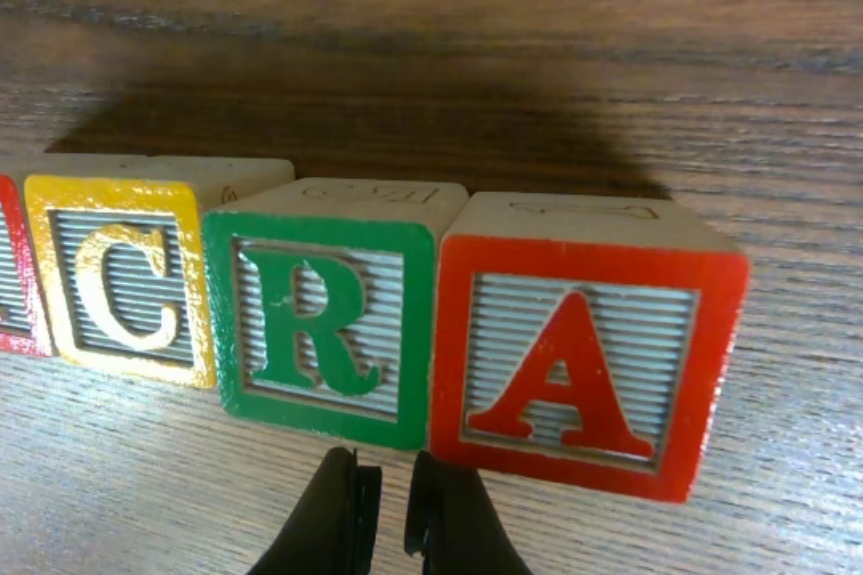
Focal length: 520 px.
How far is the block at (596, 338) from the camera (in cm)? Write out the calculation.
Real span ≈ 3.0 cm
Edge pixels: (438, 309), (724, 362)
Span in pixels = √((724 - 438)² + (362 - 309)²) = 291 px
Depth = focal length × real span / span in pixels = 520 × 3.0 / 291 = 5.4 cm
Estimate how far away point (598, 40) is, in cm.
7.3
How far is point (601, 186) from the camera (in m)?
0.078
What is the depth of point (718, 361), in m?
0.053
